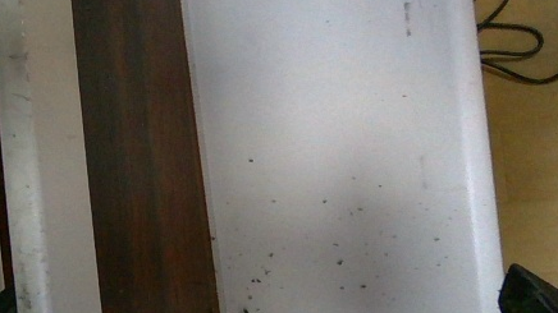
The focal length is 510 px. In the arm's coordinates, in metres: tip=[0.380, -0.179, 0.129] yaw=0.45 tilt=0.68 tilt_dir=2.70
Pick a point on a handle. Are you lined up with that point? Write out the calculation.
Handle: at (51, 189)
Going straight down, the gripper lands at: (393, 224)
Error right in the picture ≈ -0.029 m
Error up in the picture ≈ 0.016 m
Picture right, in the arm's axes = (cos(yaw), sin(yaw)) = (cos(0.45), sin(0.45)) = (0.900, 0.435)
Picture up, in the arm's axes = (-sin(yaw), cos(yaw)) = (-0.435, 0.900)
Move = error right × picture right + error up × picture up = -0.029 × (0.900, 0.435) + 0.016 × (-0.435, 0.900) = (-0.033, 0.002) m
Target = tip + move = (0.380, -0.179) + (-0.033, 0.002) = (0.347, -0.177) m
Length of the move = √((-0.033)² + 0.002²) = 0.033 m
Lined up (within 0.02 m)? 0.033 ≥ 0.02, so no
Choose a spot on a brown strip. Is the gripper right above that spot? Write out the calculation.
Brown strip: at (136, 189)
Going straight down, the gripper lands at: (393, 224)
Error right in the picture ≈ -0.082 m
Error up in the picture ≈ 0.013 m
Picture right, in the arm's axes = (cos(yaw), sin(yaw)) = (cos(0.45), sin(0.45)) = (0.900, 0.435)
Picture up, in the arm's axes = (-sin(yaw), cos(yaw)) = (-0.435, 0.900)
Move = error right × picture right + error up × picture up = -0.082 × (0.900, 0.435) + 0.013 × (-0.435, 0.900) = (-0.079, -0.024) m
Target = tip + move = (0.380, -0.179) + (-0.079, -0.024) = (0.301, -0.203) m
Length of the move = √((-0.079)² + (-0.024)²) = 0.083 m
Lined up (within 0.02 m)? 0.083 ≥ 0.02, so no
